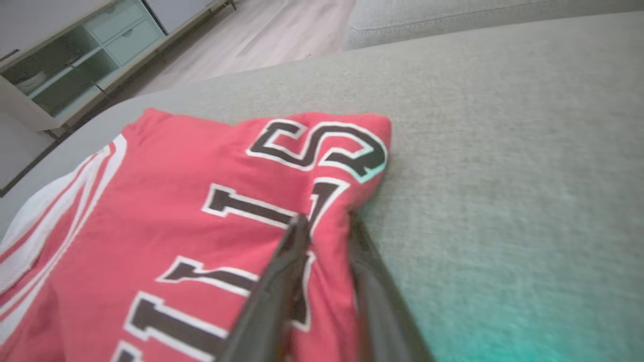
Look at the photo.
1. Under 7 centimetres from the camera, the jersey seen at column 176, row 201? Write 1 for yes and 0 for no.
0
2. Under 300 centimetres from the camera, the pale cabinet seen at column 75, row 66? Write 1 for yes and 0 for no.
1
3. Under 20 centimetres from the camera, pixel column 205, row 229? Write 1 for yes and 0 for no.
1
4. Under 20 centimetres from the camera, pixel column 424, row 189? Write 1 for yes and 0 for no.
1
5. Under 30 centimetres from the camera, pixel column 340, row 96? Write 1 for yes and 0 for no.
1
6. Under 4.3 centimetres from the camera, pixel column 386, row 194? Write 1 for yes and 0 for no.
0
